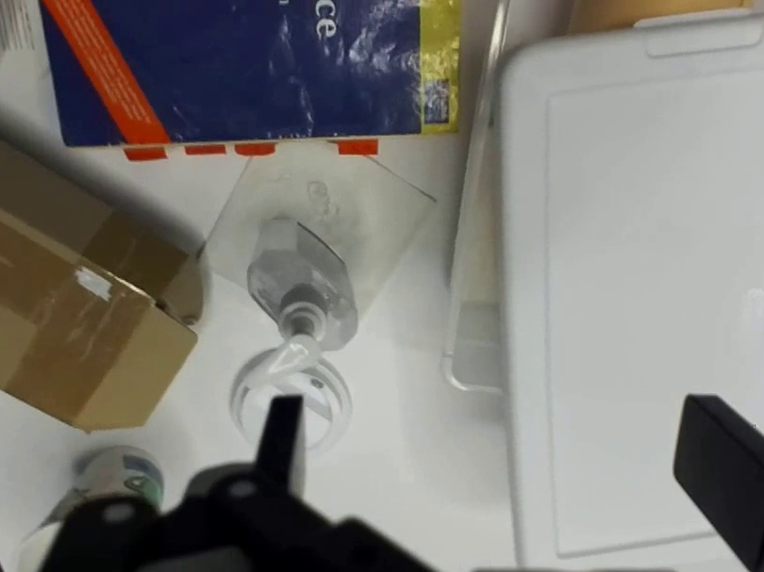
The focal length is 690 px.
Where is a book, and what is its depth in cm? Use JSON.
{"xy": [179, 72], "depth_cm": 40.6}
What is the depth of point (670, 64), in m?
0.344
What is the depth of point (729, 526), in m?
0.138
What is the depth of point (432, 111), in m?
0.423
